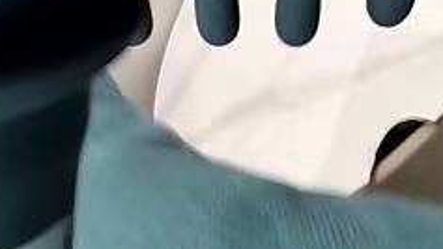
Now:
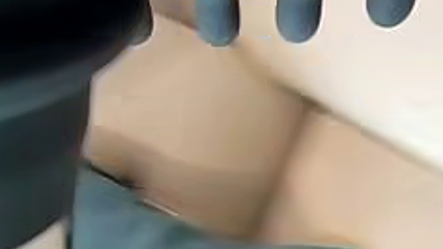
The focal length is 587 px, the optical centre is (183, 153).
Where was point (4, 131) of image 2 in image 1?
on the gripper
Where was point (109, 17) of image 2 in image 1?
on the gripper
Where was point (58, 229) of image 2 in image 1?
on the gripper
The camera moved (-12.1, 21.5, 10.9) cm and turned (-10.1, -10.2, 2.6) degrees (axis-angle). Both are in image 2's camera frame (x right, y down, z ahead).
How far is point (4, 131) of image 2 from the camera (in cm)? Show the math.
Match in image 1: it moves with the camera, so can't triangulate
Estimated depth ≈ 6.9 cm
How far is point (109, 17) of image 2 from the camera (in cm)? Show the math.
Match in image 1: it moves with the camera, so can't triangulate
Estimated depth ≈ 6.9 cm
